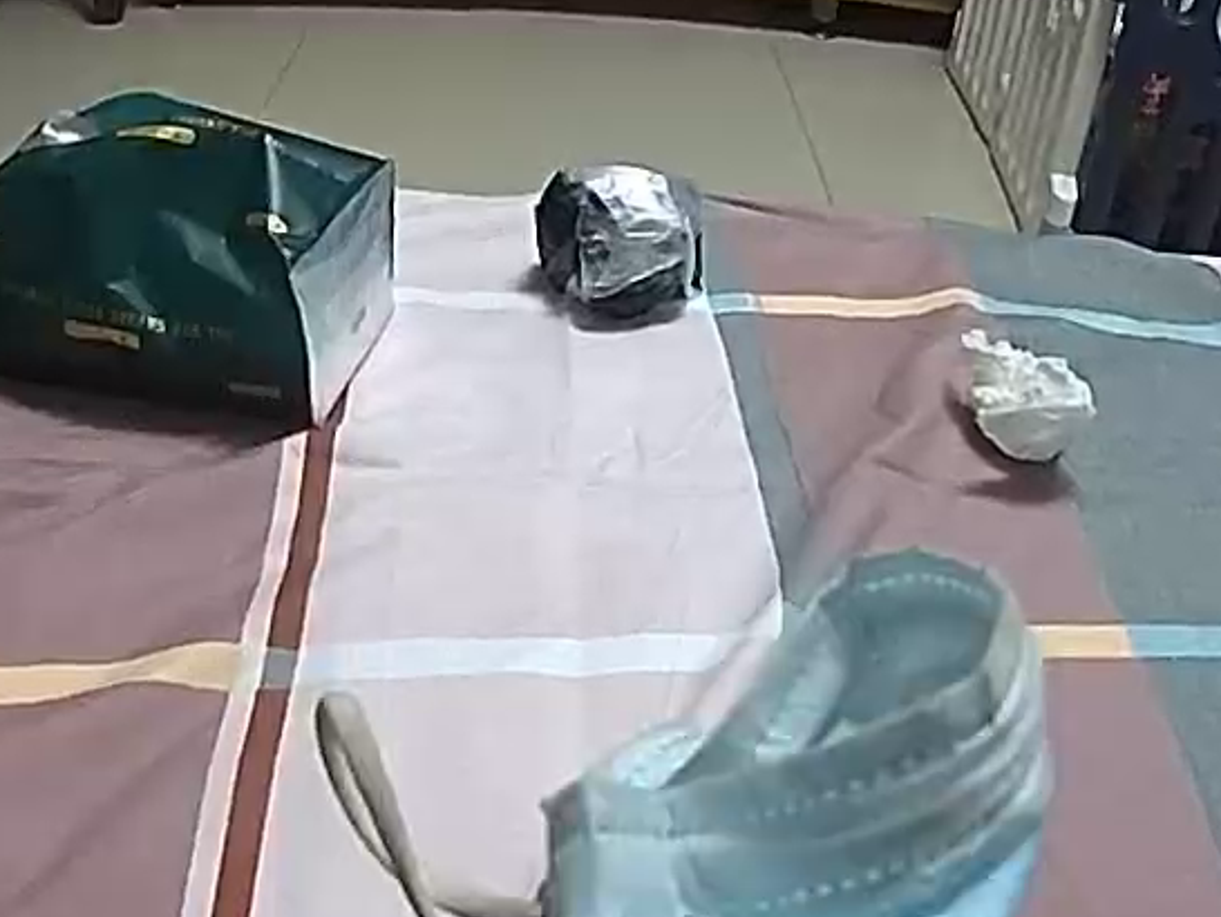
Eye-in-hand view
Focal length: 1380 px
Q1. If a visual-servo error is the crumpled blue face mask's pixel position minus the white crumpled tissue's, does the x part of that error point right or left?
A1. Left

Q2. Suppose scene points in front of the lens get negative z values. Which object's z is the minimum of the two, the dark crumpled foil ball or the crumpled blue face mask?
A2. The dark crumpled foil ball

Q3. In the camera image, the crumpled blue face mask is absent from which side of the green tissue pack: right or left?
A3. Left

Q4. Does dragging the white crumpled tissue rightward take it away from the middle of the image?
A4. Yes

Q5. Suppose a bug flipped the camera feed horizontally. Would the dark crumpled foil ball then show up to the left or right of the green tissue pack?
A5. Left

